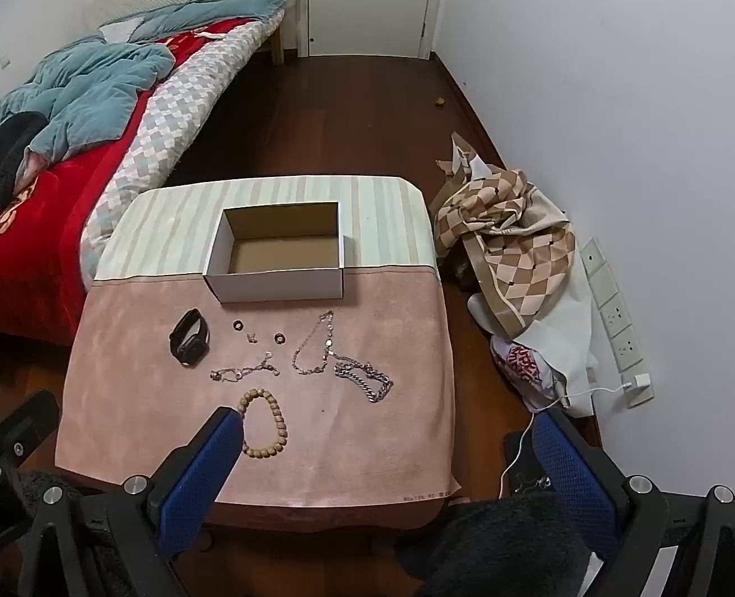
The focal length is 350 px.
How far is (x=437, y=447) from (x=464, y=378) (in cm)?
53.3

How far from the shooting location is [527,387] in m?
0.766

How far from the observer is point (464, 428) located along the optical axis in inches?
31.84

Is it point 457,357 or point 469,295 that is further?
point 469,295

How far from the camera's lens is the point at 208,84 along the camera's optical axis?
855 mm

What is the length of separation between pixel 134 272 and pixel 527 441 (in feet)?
3.067

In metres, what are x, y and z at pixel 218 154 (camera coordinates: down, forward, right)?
(-0.636, 1.337, -0.663)

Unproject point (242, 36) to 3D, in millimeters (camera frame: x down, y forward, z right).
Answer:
(-1123, 1095, -555)

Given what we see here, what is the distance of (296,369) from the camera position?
1.372ft

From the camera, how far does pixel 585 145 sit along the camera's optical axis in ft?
2.433

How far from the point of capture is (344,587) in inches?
23.05

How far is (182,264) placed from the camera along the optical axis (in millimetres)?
494

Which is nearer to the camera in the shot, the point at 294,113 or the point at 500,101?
the point at 500,101

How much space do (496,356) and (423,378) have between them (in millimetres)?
494

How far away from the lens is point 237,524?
34.1cm

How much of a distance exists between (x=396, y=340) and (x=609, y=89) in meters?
0.819

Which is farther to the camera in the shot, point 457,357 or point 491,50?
point 491,50
